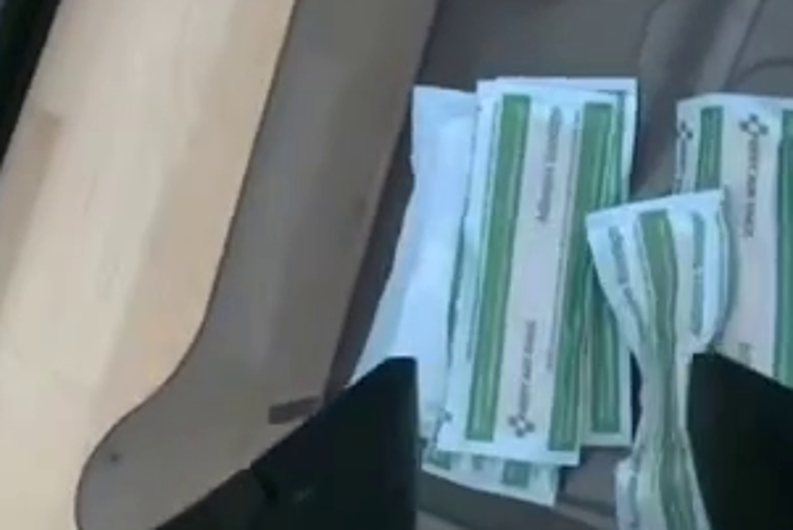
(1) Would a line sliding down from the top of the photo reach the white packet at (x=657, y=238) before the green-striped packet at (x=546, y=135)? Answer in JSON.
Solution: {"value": "no"}
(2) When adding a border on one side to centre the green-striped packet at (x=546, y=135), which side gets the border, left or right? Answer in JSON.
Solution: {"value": "right"}
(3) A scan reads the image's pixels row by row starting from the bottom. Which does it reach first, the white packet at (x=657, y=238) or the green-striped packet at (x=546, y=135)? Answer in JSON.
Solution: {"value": "the white packet"}
